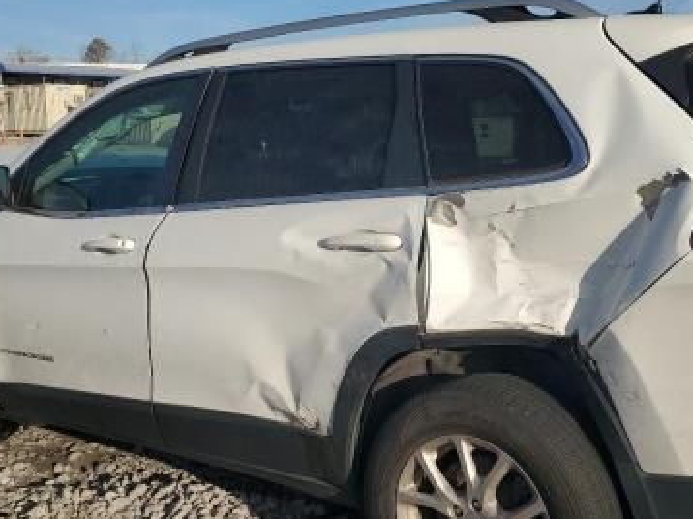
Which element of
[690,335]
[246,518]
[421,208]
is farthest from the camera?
[246,518]

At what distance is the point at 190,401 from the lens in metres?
3.39

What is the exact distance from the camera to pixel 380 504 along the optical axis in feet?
9.41

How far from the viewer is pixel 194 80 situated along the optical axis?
3593mm

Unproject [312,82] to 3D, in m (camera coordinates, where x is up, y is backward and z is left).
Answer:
(0.61, -3.25, 0.11)

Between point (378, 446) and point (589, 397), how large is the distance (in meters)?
0.72

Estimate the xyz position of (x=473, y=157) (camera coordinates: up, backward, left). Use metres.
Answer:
(0.30, -2.78, -0.38)

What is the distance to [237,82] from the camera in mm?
3456

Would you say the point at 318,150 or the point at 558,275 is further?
the point at 318,150

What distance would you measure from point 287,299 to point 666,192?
126 cm

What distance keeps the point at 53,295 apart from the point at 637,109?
241 centimetres

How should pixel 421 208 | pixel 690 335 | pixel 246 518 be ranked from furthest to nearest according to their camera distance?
pixel 246 518
pixel 421 208
pixel 690 335

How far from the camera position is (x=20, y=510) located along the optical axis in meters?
3.89

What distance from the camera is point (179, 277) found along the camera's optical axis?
3.33m

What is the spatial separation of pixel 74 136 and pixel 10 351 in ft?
3.13

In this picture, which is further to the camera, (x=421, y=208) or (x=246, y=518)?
(x=246, y=518)

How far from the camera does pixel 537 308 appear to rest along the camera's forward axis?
2.55 m

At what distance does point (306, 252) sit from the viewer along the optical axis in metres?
2.98

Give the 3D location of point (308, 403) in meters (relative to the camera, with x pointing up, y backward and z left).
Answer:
(-0.48, -3.06, 0.12)

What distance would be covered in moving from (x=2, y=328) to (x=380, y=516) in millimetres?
2021

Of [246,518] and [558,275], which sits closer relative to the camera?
[558,275]

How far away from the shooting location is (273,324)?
3093mm

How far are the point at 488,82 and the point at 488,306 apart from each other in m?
0.70
